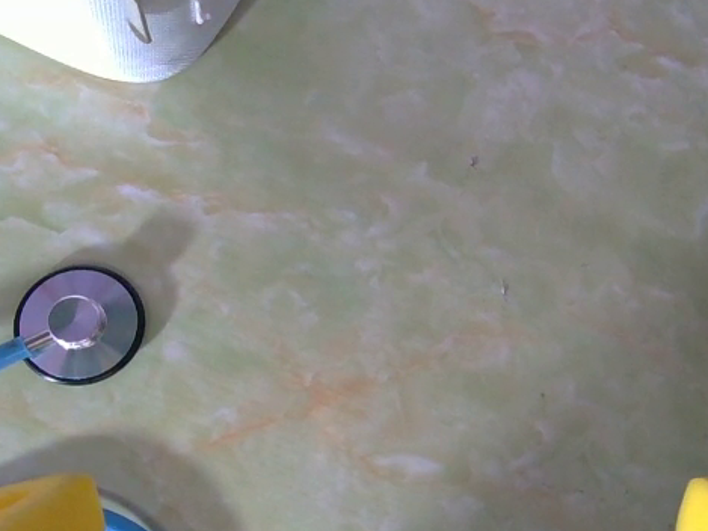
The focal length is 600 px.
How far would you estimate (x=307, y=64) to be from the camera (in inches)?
10.66

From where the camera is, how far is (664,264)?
29.0 centimetres

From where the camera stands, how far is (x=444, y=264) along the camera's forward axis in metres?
0.267

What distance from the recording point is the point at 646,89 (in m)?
0.306

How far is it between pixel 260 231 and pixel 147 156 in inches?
2.18

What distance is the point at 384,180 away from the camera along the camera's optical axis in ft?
0.881

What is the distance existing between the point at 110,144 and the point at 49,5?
57mm

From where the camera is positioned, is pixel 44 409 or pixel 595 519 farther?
pixel 595 519

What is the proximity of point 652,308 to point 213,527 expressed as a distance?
0.225 m

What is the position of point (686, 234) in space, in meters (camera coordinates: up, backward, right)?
(0.016, -0.296, 0.170)

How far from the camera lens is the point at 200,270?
246 mm

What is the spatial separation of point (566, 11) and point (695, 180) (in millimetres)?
111

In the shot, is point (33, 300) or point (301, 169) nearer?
point (33, 300)

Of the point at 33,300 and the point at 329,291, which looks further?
the point at 329,291

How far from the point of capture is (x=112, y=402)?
23.1 cm

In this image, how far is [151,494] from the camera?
22.8cm

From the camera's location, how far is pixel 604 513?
0.262 metres

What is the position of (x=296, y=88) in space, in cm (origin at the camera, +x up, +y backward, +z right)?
(7.9, -26.8, -2.5)

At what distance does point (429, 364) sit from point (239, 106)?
0.139 meters

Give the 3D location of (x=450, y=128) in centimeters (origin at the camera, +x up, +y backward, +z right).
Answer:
(6.4, -27.9, 4.6)

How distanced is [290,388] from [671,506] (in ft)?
0.621
